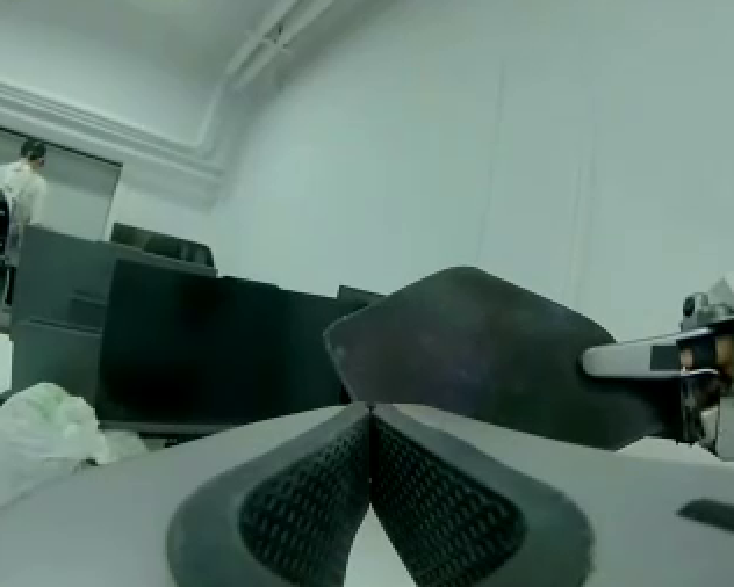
Input: distance the point at (584, 54) and the point at (300, 332)
(in cm)
Output: 110.1
Input: What's the z-distance of the point at (152, 307) from the camera? (in cm)
Output: 60.1
Input: The point at (535, 212) is less than 60 centimetres from camera, true?
Output: no
